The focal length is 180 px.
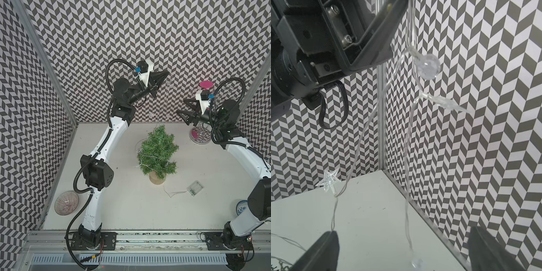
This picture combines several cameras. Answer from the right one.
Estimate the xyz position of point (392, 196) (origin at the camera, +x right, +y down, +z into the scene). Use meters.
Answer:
(-0.062, 0.237, 0.727)

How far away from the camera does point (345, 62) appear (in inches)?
5.70

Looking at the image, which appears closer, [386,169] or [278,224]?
[278,224]

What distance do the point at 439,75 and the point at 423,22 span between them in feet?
0.481

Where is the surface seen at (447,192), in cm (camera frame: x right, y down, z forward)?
(11.3, 15.2, 52.2)

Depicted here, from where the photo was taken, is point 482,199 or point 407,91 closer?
point 482,199

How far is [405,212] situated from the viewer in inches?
25.83

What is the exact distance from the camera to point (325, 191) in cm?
68.9

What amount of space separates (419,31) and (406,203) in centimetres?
54.7

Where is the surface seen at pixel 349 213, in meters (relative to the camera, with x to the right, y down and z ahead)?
(-0.208, 0.262, 0.612)

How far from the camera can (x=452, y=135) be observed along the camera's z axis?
47.0 centimetres

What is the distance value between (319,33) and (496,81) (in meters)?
0.326

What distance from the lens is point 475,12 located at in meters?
0.367

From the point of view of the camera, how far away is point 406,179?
71.3cm

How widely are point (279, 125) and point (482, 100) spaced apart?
654mm

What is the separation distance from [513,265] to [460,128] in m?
0.392

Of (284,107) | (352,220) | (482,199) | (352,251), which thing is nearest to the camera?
(284,107)

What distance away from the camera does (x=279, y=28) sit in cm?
12.4

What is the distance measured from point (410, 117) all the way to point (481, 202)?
315mm

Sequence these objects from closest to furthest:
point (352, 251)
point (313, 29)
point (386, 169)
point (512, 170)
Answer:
1. point (313, 29)
2. point (512, 170)
3. point (352, 251)
4. point (386, 169)

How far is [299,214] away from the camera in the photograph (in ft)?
1.868

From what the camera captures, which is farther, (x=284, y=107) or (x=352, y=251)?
(x=352, y=251)

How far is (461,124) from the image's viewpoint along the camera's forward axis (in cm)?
44.1
